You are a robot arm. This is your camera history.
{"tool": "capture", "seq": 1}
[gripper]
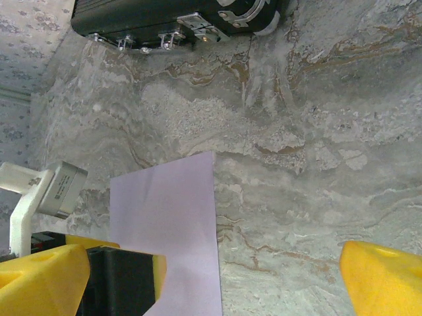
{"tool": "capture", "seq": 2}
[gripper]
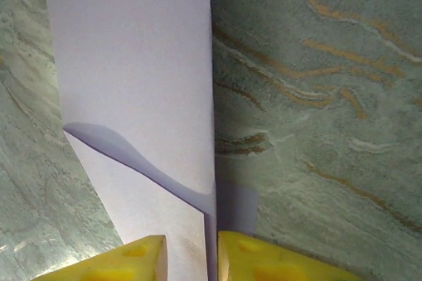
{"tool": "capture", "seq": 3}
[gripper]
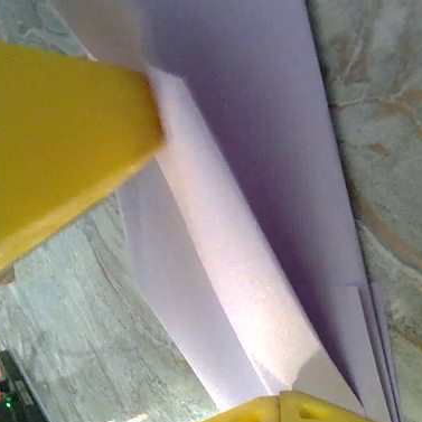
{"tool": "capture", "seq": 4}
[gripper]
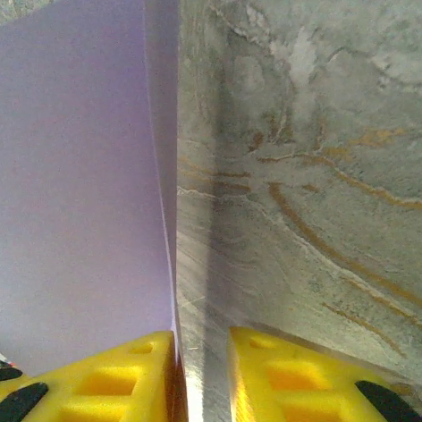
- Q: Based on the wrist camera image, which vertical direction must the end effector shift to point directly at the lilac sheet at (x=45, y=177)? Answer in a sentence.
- Aiming the end effector at the lilac sheet at (x=45, y=177) requires, in the camera image, a move up.
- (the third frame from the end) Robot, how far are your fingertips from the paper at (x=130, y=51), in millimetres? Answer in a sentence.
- The gap between the jaw tips and the paper at (x=130, y=51) is about 70 mm.
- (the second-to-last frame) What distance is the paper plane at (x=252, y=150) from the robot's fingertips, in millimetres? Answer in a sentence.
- The paper plane at (x=252, y=150) lies roughly 56 mm from the fingertips.
